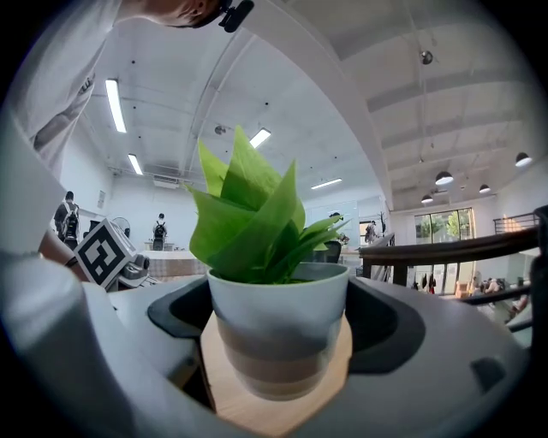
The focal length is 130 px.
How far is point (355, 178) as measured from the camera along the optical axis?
4.541 m

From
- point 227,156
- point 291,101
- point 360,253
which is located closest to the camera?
point 360,253

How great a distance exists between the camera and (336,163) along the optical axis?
4385mm

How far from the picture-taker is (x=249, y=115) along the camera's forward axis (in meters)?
2.392

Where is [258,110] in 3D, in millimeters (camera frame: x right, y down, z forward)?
(-448, -2244, 2284)

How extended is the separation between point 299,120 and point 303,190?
3899mm

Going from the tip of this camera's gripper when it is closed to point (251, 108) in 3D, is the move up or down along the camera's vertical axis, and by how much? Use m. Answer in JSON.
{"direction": "up", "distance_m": 2.298}

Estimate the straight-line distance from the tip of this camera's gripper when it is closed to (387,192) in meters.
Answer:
4.252

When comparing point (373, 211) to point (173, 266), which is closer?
point (173, 266)

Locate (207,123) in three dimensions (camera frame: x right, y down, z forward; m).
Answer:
(-1.673, -2.156, 2.402)

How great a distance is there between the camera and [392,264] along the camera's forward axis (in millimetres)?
405

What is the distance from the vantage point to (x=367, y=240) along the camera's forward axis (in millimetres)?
4262

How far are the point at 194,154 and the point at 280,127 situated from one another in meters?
2.584

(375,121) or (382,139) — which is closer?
(375,121)

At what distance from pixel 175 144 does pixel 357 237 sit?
665.6 centimetres

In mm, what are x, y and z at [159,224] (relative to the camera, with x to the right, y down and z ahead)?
(-3615, 275, 3063)

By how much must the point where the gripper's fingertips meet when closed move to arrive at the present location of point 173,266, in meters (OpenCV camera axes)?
(-1.323, 0.590, 1.181)

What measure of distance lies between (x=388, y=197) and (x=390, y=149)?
1509 millimetres

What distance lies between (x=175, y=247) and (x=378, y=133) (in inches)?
294.12

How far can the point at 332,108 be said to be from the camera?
2.184 metres

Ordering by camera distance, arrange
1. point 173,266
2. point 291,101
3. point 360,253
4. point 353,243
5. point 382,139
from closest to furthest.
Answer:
point 360,253 < point 173,266 < point 291,101 < point 382,139 < point 353,243

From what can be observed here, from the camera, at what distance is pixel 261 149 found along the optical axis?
3670 millimetres

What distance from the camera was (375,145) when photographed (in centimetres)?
129.9

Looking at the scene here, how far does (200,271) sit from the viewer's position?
4.924ft

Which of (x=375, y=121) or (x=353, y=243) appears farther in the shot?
(x=353, y=243)

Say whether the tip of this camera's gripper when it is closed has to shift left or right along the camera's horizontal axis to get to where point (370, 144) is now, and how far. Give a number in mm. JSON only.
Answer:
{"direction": "right", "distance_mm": 1158}

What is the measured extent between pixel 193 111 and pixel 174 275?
2927 millimetres
